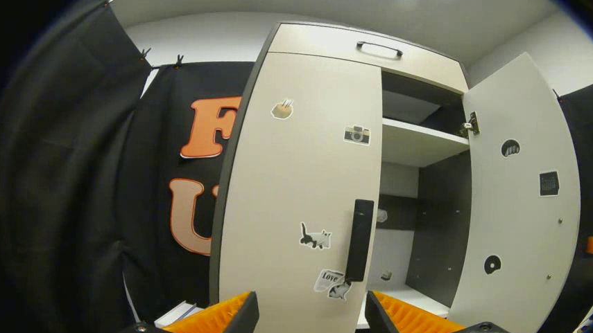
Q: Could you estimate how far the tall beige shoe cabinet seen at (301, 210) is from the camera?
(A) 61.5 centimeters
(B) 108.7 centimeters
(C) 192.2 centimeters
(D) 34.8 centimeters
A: (D) 34.8 centimeters
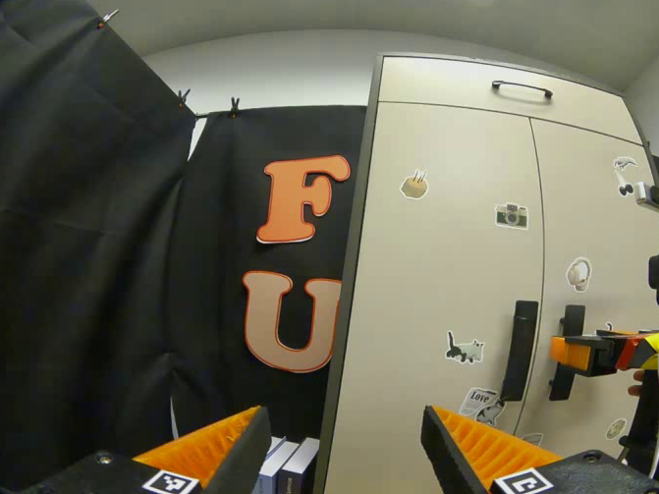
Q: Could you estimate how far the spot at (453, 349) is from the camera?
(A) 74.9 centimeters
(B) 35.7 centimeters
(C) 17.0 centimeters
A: (B) 35.7 centimeters
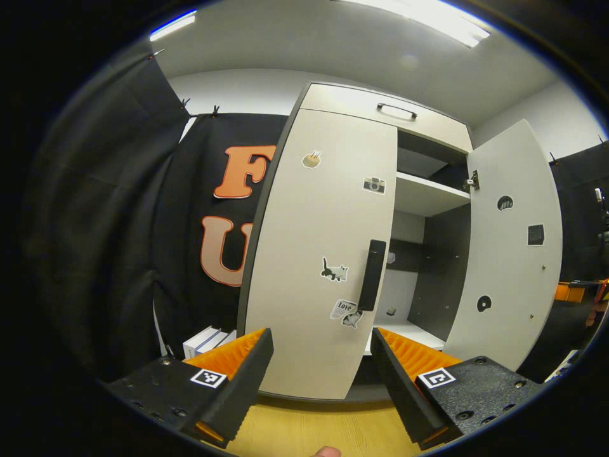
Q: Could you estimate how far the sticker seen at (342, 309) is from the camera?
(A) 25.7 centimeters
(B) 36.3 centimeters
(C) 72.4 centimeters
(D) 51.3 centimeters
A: (B) 36.3 centimeters
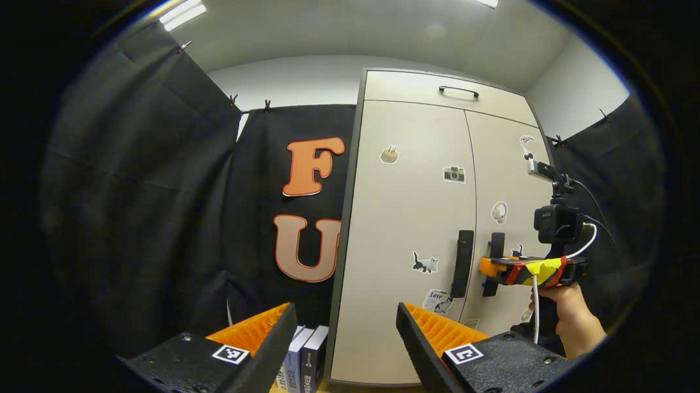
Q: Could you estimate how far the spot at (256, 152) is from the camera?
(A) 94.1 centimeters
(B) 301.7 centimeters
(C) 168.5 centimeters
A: (A) 94.1 centimeters
